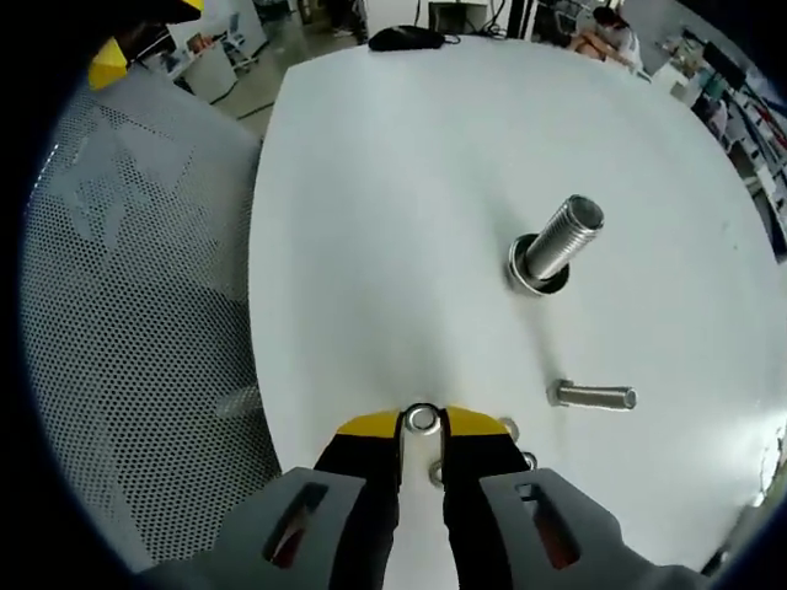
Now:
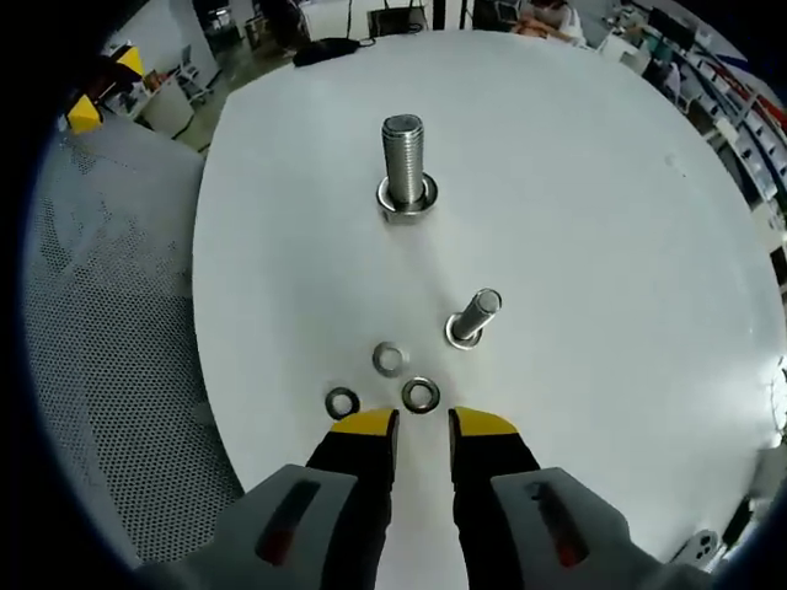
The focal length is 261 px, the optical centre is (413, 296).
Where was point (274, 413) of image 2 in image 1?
hidden
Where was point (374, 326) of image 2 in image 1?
[489, 403]
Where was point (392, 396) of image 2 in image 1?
hidden
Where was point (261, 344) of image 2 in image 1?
[355, 406]
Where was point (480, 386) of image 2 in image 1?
[565, 457]
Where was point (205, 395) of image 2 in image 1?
[268, 440]
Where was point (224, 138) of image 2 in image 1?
[287, 122]
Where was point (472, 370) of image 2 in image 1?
[563, 445]
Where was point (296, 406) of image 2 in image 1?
hidden
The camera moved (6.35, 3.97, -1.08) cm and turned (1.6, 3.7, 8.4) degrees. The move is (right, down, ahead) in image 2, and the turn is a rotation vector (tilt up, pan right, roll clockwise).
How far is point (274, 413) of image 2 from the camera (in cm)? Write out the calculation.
Same point in image 1: hidden, so can't triangulate
Depth by eye ≈ 12.7 cm
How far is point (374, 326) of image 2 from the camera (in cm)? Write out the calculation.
Same point in image 1: (489, 403)
Lens distortion: too large to triangulate
Depth by eye ≈ 14.3 cm
